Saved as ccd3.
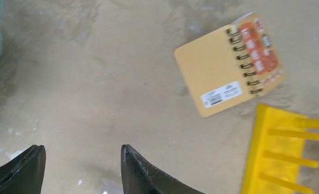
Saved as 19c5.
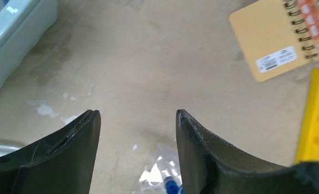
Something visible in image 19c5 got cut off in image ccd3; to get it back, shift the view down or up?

down

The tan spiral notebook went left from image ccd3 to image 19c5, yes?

no

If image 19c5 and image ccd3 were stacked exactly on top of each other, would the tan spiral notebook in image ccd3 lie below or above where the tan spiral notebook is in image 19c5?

below

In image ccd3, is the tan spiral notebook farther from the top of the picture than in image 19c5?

yes

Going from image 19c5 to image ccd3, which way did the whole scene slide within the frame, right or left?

left

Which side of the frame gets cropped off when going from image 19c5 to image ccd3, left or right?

left

